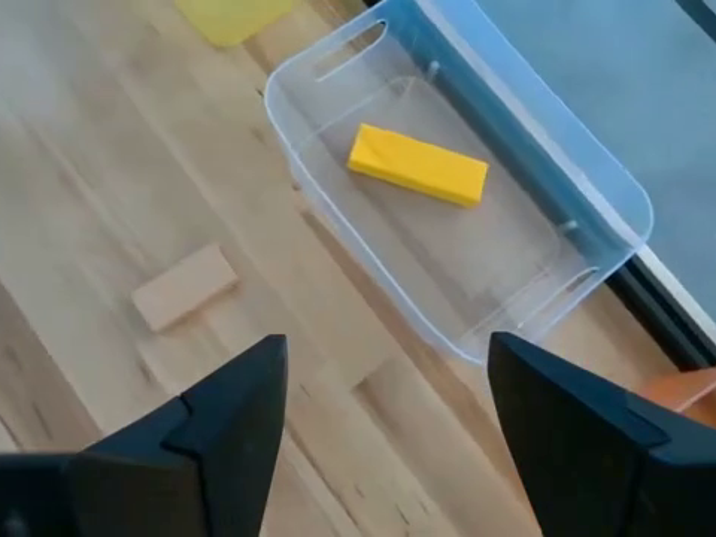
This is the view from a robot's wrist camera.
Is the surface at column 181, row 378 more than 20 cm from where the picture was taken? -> yes
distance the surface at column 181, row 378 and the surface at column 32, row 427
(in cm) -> 9.2 cm
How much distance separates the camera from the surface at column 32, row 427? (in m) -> 0.285 m
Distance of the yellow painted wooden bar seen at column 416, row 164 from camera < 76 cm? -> yes
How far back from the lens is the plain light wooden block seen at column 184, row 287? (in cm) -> 29.9 cm
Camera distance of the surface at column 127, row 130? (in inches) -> 13.0 in
